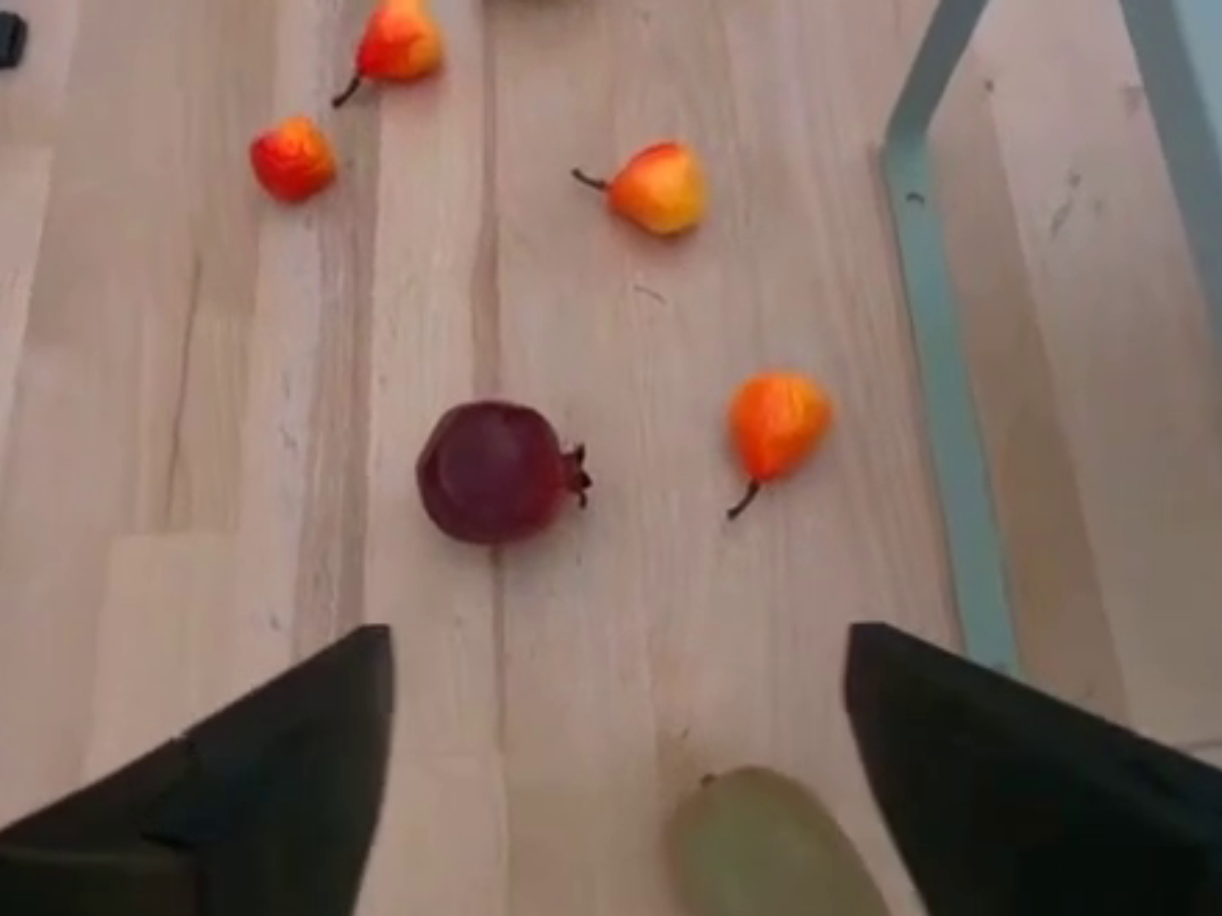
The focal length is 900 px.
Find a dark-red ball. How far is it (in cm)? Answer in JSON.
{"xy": [499, 474], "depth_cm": 26.8}
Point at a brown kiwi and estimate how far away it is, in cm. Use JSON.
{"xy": [789, 914], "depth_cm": 21.9}
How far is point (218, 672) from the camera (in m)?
0.300
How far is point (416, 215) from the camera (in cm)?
34.6
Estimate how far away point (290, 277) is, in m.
0.343
